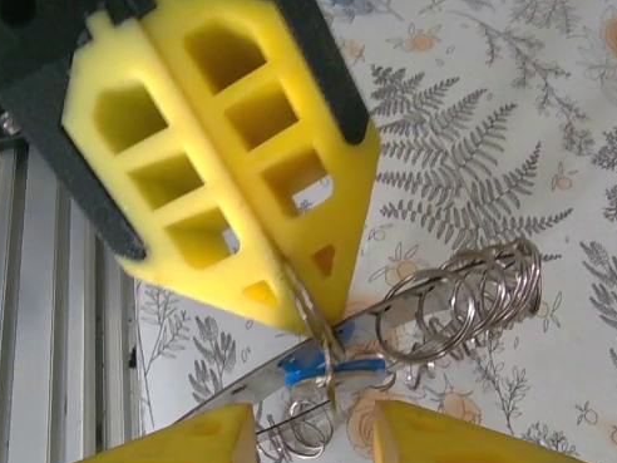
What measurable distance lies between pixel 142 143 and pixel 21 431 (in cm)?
22.7

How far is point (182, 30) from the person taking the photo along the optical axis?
79 millimetres

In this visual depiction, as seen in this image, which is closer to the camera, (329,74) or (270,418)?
(329,74)

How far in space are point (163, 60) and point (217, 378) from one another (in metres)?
0.191

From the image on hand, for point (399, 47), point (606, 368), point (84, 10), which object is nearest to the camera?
point (84, 10)

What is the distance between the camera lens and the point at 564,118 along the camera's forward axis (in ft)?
0.921

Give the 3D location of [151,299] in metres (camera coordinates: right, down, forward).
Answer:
(-0.084, 0.036, 0.262)

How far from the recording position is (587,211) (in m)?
0.257

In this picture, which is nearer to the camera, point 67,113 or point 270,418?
point 67,113

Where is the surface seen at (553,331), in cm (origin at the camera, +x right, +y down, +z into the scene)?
(11.8, 4.8, 23.4)

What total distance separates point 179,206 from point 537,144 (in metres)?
0.246

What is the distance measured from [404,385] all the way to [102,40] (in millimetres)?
200

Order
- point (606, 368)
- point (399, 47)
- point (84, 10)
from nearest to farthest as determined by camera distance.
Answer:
point (84, 10) → point (606, 368) → point (399, 47)

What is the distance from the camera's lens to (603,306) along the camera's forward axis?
23.6 centimetres

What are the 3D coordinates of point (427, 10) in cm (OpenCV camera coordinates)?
(7.9, -14.6, 32.5)

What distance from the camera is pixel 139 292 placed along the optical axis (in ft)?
0.867

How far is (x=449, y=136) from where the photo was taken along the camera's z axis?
0.932 ft

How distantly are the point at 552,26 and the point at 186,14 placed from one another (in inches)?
11.96

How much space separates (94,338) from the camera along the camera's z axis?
262mm

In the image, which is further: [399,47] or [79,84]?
[399,47]

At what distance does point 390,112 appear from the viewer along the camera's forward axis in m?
0.295

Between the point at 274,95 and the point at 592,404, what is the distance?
0.216 metres

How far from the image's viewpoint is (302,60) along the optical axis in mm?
82
